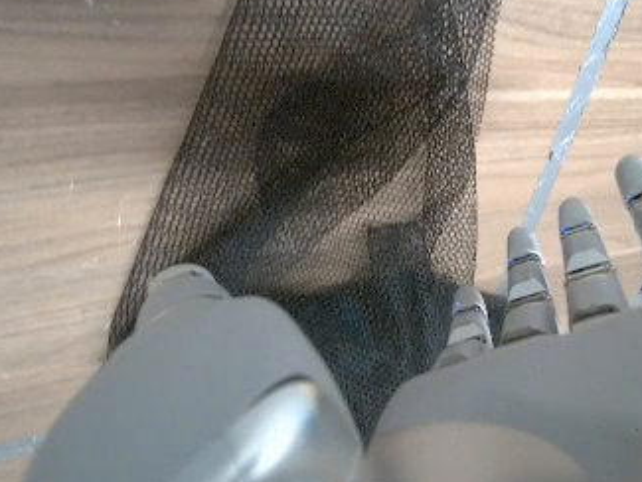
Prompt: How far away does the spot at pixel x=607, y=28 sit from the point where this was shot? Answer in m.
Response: Relative to the camera, the spot at pixel x=607, y=28 sits at a depth of 0.250 metres.

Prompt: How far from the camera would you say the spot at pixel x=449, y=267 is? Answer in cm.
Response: The depth of the spot at pixel x=449, y=267 is 33.3 centimetres.

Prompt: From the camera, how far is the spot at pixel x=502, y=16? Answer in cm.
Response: Along the camera's viewing axis, the spot at pixel x=502, y=16 is 23.3 centimetres out.

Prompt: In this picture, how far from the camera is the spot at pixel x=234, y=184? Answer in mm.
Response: Looking through the camera, the spot at pixel x=234, y=184 is about 268 millimetres away.

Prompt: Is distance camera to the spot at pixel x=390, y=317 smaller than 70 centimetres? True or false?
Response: True.

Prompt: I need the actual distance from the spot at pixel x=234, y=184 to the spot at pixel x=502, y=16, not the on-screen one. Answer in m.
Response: Between the spot at pixel x=234, y=184 and the spot at pixel x=502, y=16, the distance is 0.178 metres.

